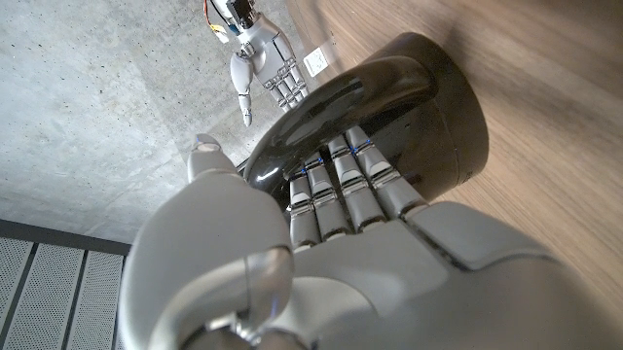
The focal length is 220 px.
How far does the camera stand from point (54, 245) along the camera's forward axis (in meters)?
1.108

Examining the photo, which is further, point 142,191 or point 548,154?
point 142,191

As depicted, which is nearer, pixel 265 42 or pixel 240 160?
pixel 265 42

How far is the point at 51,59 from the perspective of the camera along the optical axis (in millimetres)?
673

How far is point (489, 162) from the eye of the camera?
0.632ft

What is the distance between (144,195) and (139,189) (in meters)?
0.060

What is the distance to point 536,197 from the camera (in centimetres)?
16.2

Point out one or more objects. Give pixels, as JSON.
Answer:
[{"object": "kettle", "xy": [428, 108]}]

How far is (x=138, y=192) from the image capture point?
1161 mm

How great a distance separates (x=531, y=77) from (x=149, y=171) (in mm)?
1333

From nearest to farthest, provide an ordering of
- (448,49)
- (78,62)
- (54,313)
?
1. (448,49)
2. (78,62)
3. (54,313)

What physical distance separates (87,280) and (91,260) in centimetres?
10.3

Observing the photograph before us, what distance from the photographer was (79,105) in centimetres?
78.3

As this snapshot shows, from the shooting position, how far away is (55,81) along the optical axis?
71.3 cm

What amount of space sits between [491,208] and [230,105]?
1004mm

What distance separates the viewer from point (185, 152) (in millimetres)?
1086

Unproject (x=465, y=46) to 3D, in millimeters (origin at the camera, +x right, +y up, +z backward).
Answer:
(111, 87, -152)

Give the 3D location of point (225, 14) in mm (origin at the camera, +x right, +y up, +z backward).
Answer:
(-135, 255, -360)
